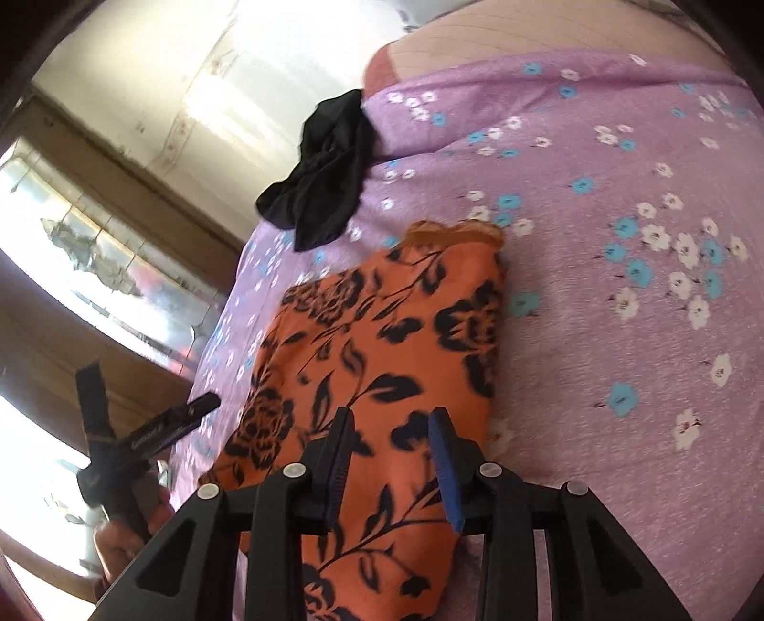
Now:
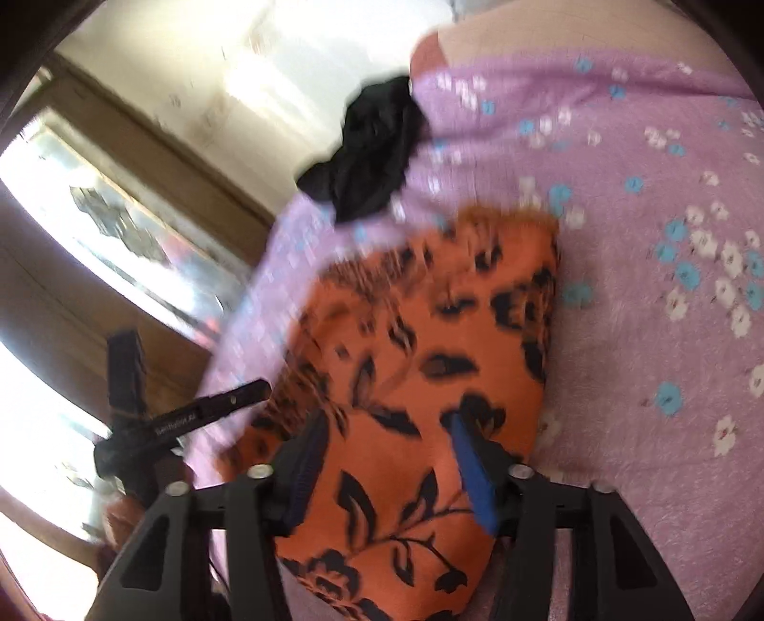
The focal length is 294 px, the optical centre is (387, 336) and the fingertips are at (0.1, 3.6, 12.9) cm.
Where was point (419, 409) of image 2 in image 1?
[371, 429]
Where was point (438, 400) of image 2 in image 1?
[388, 419]
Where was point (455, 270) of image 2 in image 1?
[402, 290]
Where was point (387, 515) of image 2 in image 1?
[354, 527]
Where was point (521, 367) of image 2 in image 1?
[465, 382]
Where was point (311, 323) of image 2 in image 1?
[273, 348]
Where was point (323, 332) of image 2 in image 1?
[284, 358]
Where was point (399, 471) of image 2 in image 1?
[359, 487]
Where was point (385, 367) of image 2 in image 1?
[339, 390]
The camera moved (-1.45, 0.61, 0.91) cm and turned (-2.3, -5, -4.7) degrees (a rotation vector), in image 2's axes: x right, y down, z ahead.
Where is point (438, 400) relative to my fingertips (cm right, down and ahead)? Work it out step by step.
Same point in image 1: (388, 419)
Lens distortion: small
Corrected for the turn = (388, 419) rotated by (2.3, 5, 4.7) degrees = (407, 407)
Parallax in x = 407 − 438 = -31 px
Pixels from centre = 407 − 387 = 20 px
Depth = (focal length × move right − pixels from centre × move ahead) ÷ parallax = (294 × (-1.45) − 20 × 0.91) ÷ (-31) = (-426.3 − 18.2) ÷ (-31) = -444.5 ÷ (-31) = 14.3 cm
Right of the camera = (x − centre x) × depth ÷ focal length = (438 − 387) × 14.3 ÷ 294 = 2.5 cm
Down from the camera = (y − centre y) × depth ÷ focal length = (400 − 336) × 14.3 ÷ 294 = 3.1 cm
Offset = (right, down, depth) − fingertips = (2.5, 3.1, 14.3) − (0.1, 3.6, 12.9) = (2.4, -0.5, 1.4) cm
Is that point where the fingertips would close? maybe
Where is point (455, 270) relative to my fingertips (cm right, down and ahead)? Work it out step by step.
Same point in image 1: (402, 290)
Lens distortion: too large to triangulate
Estimated depth ≈ 19.0 cm
Right of the camera ≈ 4.6 cm
Down from the camera ≈ -4.4 cm
Offset = (right, down, depth) − fingertips = (4.6, -4.4, 19.0) − (0.1, 3.6, 12.9) = (4.5, -8.0, 6.1) cm
Is that point where the fingertips would close? no
